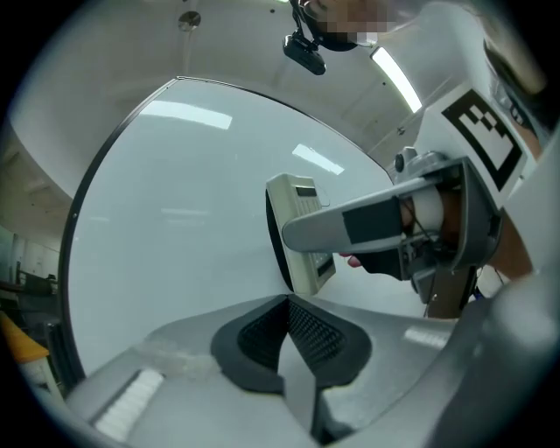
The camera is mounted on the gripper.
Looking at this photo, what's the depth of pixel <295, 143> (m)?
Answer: 0.286 m.
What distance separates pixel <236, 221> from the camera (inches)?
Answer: 5.9 in.
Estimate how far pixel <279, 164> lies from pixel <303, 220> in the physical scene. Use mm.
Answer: 172 mm.
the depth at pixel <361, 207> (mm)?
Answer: 66 mm.
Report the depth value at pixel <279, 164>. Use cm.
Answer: 22.4 cm.
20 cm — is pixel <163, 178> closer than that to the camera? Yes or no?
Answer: Yes.
